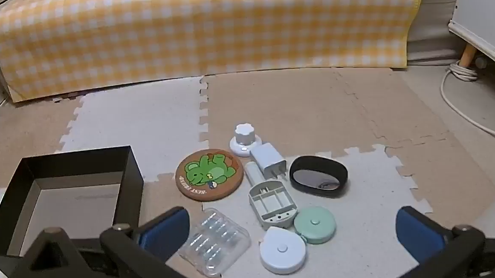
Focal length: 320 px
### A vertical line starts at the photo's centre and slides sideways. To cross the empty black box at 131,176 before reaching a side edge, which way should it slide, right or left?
Left.

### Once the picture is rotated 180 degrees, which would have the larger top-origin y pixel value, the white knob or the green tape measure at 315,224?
The white knob.

